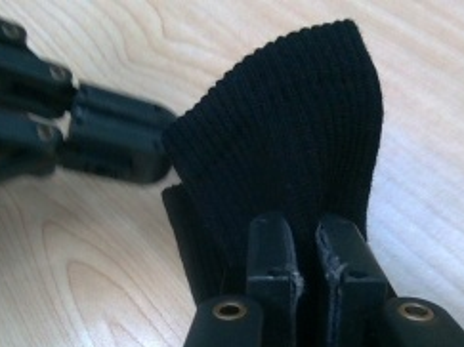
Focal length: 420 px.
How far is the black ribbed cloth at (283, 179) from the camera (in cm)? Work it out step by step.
True size: about 5.2 cm
Endpoints: (246, 57), (310, 267)
Apparent size = sqrt((310 - 246)^2 + (267 - 57)^2) = 220 px
Depth = focal length * true size / apparent size = 420 * 5.2 / 220 = 9.9 cm
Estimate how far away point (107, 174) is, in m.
0.15
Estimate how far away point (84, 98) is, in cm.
14.3
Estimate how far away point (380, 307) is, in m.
0.07
